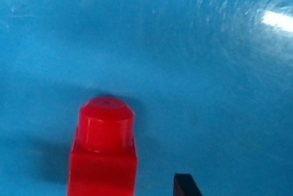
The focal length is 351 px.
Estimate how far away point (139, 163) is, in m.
0.190
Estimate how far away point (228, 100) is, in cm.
17.9
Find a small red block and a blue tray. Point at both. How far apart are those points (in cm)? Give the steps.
Small red block: pixel (102, 168), depth: about 15.9 cm
Blue tray: pixel (165, 5), depth: about 16.8 cm
Difference across the image: about 8.1 cm
Depth difference = 16.8 - 15.9 = 0.9 cm
Distance = sqrt(difference across the image^2 + depth difference^2) = sqrt(8.1^2 + 0.9^2) = 8.1 cm
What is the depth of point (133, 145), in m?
0.165
